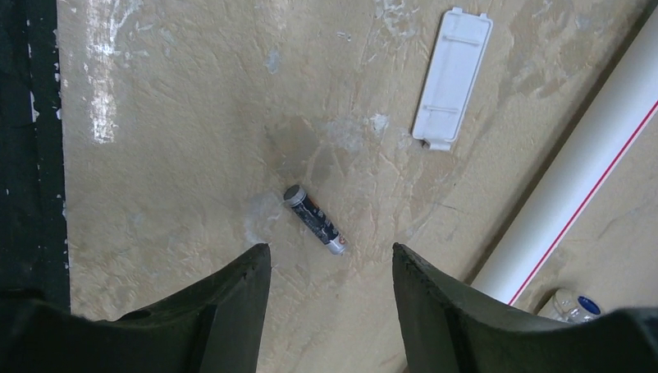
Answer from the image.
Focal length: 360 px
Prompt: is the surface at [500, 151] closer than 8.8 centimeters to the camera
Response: No.

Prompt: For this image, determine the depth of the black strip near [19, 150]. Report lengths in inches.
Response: Around 5.3 inches.

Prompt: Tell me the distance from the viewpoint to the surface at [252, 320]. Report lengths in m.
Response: Around 0.111 meters.

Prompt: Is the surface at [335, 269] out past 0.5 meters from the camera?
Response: No.

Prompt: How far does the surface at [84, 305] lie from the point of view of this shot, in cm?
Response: Around 17.2 centimeters.

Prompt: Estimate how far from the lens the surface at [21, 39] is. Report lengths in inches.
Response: Around 4.7 inches.

